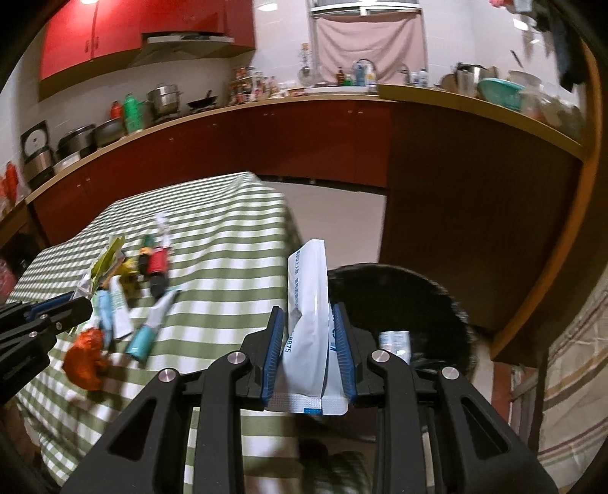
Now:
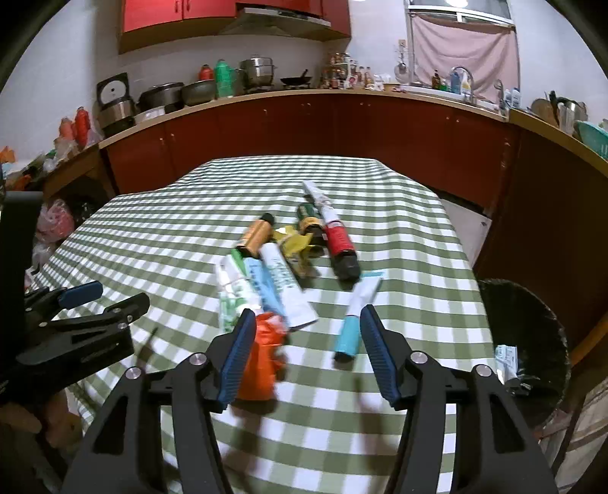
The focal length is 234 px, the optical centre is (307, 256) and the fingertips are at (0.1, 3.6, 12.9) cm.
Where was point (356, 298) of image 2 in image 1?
[152, 311]
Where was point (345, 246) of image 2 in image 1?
[155, 268]
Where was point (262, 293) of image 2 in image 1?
[101, 315]
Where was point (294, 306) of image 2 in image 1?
[120, 323]
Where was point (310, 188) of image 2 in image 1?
[158, 220]
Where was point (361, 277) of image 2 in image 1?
[166, 292]
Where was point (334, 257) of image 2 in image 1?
[148, 279]
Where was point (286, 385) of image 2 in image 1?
[109, 381]
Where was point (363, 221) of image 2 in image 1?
[193, 240]
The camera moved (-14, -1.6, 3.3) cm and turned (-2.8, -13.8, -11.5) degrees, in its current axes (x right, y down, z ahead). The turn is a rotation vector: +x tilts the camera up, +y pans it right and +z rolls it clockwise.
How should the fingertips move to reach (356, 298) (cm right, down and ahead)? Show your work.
Match in image 1: (152, 311)
Lens distortion: too large to triangulate
Depth by eye ≈ 17.5 cm
Right of the camera = (x - centre x) * depth / focal length = (356 - 307) * 17.5 / 234 = 3.7 cm
Down from the camera = (y - centre y) * depth / focal length = (298 - 256) * 17.5 / 234 = 3.1 cm
Offset = (right, down, depth) - fingertips = (3.7, 3.1, 17.5) - (0.1, 3.6, 12.9) = (3.6, -0.5, 4.6) cm
Between the fingers? no
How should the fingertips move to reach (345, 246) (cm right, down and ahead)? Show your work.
Match in image 1: (155, 268)
Lens distortion: too large to triangulate
Depth by eye ≈ 20.7 cm
Right of the camera = (x - centre x) * depth / focal length = (345 - 307) * 20.7 / 234 = 3.4 cm
Down from the camera = (y - centre y) * depth / focal length = (246 - 256) * 20.7 / 234 = -0.9 cm
Offset = (right, down, depth) - fingertips = (3.4, -0.9, 20.7) - (0.1, 3.6, 12.9) = (3.3, -4.5, 7.8) cm
Between the fingers? no
